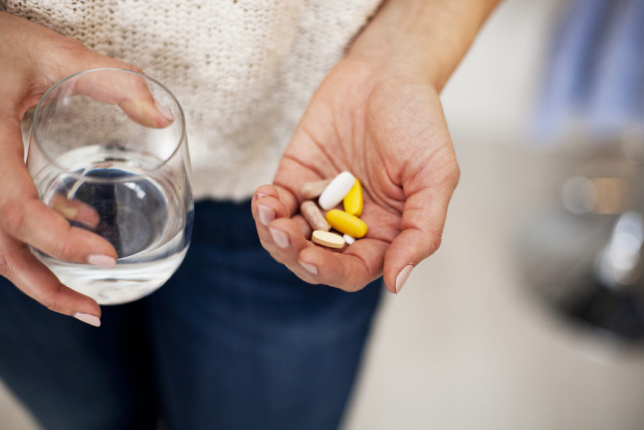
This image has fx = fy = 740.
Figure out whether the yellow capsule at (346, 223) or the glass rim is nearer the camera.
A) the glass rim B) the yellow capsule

A

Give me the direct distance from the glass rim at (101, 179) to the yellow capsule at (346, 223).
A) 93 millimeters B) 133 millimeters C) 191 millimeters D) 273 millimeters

B

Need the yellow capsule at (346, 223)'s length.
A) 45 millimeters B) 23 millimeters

B

